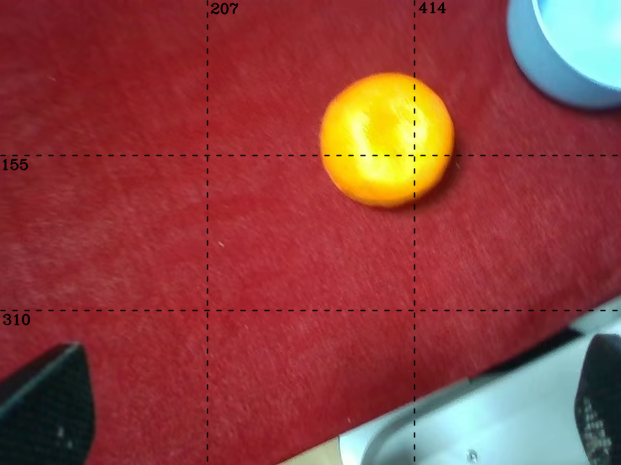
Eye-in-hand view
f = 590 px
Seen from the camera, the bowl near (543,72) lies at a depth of 0.349 m.
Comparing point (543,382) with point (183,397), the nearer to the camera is point (183,397).
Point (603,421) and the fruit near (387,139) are 0.215 m apart.
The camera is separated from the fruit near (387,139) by 0.308 m.
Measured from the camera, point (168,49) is 0.356 m away.
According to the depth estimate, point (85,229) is 0.342 m from the camera.
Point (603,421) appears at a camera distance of 0.112 m.
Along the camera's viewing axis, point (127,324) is 0.340 m out.
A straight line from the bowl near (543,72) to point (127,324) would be 0.283 m long.
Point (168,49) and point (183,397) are 0.207 m apart.
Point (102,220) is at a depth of 0.344 m.
